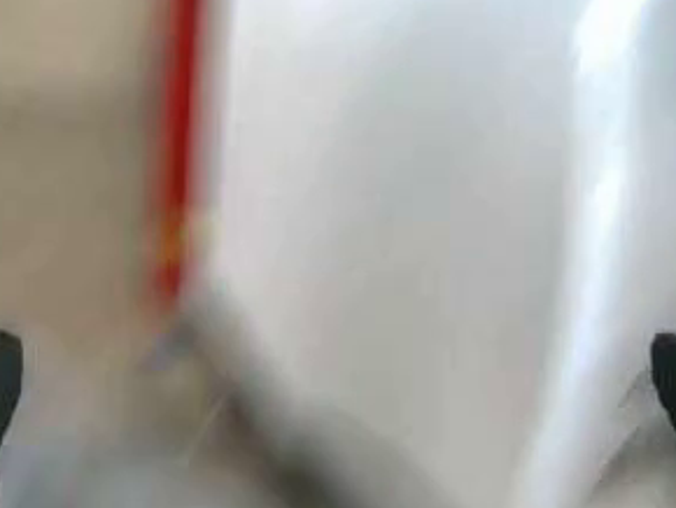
How far is the surface at (x=502, y=436) from the surface at (x=423, y=101), in centimeters?
Answer: 20.9 cm
Which is more close to camera, the surface at (x=665, y=57) or the surface at (x=78, y=234)?
Answer: the surface at (x=665, y=57)
Guess how far the surface at (x=502, y=436) is from the lens. I need it in centimeters.
Answer: 56.0 cm
Tell me whether the surface at (x=378, y=36) is closer to the camera than the surface at (x=1, y=222).
Answer: yes
Compute the norm of the vector from the surface at (x=1, y=222) to the surface at (x=78, y=234). I need it in centimeters.
Answer: 13.7 cm
depth of the surface at (x=423, y=101)
I need it in centimeters.
Answer: 62.6 cm
